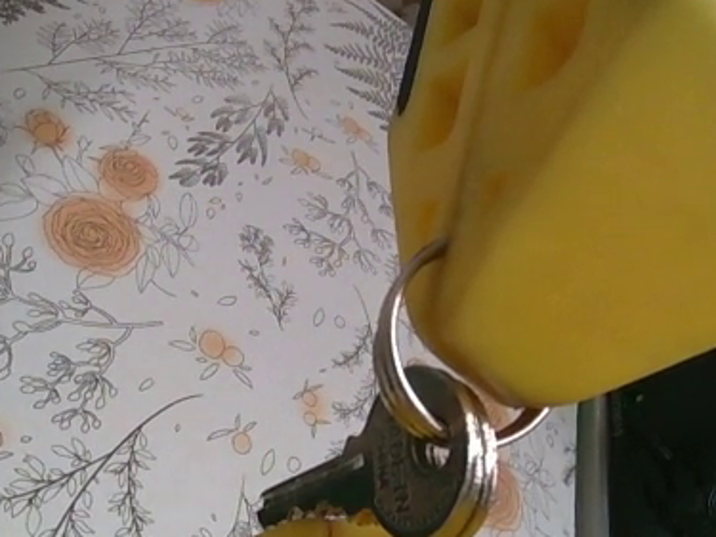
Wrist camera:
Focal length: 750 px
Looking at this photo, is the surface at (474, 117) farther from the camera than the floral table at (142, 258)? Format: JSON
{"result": false}
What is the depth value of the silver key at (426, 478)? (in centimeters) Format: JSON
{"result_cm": 7.0}
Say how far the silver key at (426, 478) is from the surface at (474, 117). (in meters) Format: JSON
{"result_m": 0.035}
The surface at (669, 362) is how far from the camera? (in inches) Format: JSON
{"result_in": 2.6}
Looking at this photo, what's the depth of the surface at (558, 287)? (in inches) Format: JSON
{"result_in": 2.5}
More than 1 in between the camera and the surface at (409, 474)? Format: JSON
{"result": true}
